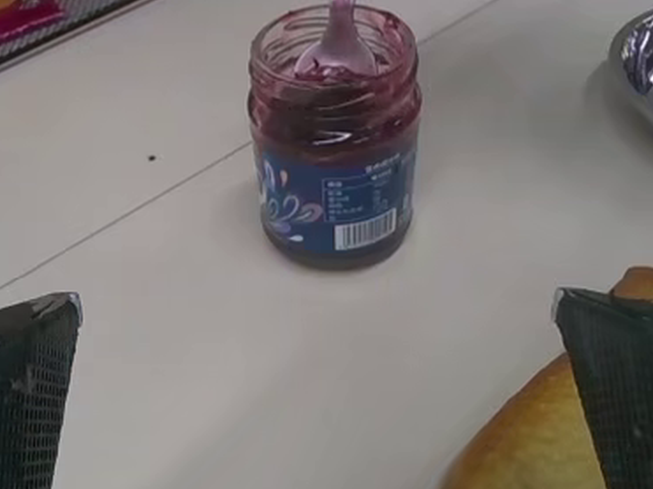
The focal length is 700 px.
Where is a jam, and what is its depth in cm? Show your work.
Pixel: (333, 127)
Opposite edges: (252, 137), (416, 137)
Span in the image = 416 - 252 = 164 px
Real span ≈ 5.4 cm
Depth = focal length · real span / span in the image = 700 · 5.4 / 164 = 23.0 cm
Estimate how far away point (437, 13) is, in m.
0.400
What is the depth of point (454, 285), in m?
0.250
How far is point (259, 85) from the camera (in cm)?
22.1
